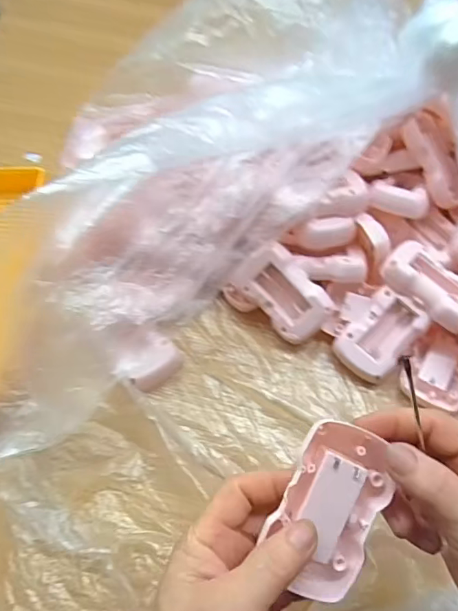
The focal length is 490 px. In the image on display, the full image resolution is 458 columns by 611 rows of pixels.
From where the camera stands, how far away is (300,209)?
41.0 cm

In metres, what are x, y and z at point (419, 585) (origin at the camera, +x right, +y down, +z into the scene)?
(0.130, 0.192, 0.312)

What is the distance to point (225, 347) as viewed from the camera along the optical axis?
43.6 cm

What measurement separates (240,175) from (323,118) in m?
0.085

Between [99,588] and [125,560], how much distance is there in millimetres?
27

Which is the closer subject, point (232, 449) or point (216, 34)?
point (232, 449)

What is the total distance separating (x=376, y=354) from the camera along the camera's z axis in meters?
0.412

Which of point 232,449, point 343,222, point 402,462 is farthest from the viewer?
point 343,222

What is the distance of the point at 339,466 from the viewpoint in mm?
244

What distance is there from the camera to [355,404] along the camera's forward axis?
0.402 metres

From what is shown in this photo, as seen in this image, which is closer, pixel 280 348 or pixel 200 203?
pixel 200 203

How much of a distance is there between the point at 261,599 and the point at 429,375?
26.1cm

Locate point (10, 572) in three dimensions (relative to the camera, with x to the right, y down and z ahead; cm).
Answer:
(-14.6, 18.0, 32.7)

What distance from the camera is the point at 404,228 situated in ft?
1.488

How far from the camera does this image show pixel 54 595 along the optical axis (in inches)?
12.76

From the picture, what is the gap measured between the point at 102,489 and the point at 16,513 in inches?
2.31

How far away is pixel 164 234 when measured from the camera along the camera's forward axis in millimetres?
380

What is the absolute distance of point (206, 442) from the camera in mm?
386

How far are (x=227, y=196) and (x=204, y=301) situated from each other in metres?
0.086

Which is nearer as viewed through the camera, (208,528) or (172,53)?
(208,528)

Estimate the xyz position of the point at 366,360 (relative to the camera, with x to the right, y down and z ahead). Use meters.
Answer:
(0.116, 0.046, 0.403)

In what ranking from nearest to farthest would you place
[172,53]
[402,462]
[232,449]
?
[402,462] → [232,449] → [172,53]

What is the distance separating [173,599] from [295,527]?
0.066 metres
